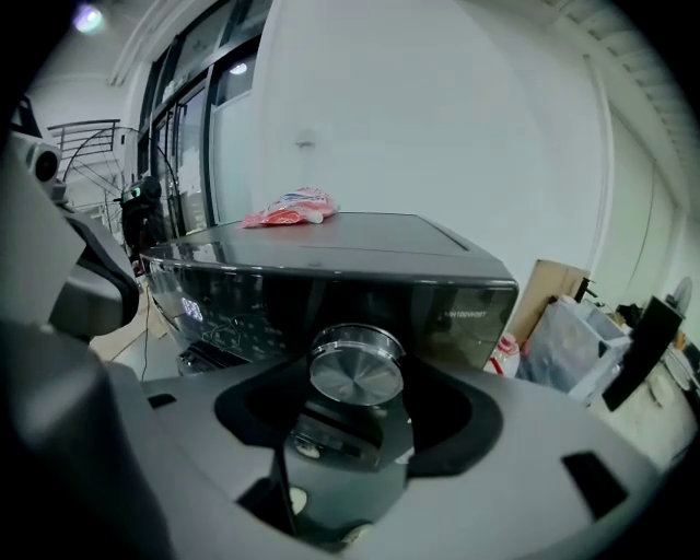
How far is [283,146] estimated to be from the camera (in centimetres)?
71.4

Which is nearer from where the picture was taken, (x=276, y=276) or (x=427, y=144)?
(x=276, y=276)

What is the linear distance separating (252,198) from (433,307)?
1.162 m

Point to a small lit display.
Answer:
[193, 311]

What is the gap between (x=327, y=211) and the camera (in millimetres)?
331

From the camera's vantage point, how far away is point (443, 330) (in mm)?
93

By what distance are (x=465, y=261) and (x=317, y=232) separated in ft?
0.512

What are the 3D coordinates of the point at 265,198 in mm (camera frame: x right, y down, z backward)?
(-536, -469, -864)

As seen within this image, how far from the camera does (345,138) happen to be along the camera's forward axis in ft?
2.135

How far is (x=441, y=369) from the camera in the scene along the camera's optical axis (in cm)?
5.9

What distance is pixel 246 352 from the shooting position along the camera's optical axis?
0.129 meters

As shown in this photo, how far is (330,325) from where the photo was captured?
0.101 meters

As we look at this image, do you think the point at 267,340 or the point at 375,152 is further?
the point at 375,152

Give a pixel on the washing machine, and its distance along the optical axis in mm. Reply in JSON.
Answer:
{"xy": [328, 246], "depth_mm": 129}

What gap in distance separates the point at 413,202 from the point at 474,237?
0.357 meters

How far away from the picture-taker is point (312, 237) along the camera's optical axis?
6.00 inches

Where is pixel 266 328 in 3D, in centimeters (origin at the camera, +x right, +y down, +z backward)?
(-6.7, 4.0, -11.2)

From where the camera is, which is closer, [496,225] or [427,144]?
[427,144]

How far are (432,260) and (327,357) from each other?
0.328 ft
